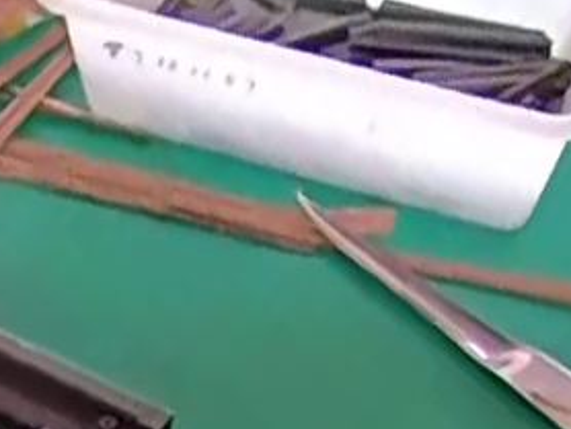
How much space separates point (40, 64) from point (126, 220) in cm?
11.4

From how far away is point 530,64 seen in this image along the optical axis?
0.71m

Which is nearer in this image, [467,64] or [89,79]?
[89,79]

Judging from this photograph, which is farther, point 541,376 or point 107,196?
point 107,196

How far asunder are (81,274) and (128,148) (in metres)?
0.08

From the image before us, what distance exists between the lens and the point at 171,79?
0.62 meters

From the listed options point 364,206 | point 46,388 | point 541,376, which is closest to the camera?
point 46,388

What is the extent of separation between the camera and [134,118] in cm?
64.6

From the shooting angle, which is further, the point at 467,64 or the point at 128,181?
the point at 467,64

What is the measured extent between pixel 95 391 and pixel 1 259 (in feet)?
0.43

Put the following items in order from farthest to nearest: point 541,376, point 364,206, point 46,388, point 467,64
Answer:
1. point 467,64
2. point 364,206
3. point 541,376
4. point 46,388

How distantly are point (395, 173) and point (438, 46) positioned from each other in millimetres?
136

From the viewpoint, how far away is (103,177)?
629 millimetres

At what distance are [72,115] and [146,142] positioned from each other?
44 millimetres

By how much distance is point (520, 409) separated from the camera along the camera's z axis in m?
0.54

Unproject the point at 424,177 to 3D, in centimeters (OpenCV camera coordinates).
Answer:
(6.3, -1.7, 60.7)

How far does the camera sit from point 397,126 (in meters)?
0.59

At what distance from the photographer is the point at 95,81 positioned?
645 mm

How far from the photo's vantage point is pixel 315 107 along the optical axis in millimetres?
604

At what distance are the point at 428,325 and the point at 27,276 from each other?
0.18 metres

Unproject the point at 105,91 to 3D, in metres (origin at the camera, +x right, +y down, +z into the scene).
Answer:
(-0.087, -0.059, 0.645)

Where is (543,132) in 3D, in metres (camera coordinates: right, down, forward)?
(0.109, -0.035, 0.566)

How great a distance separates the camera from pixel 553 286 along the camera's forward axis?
584mm
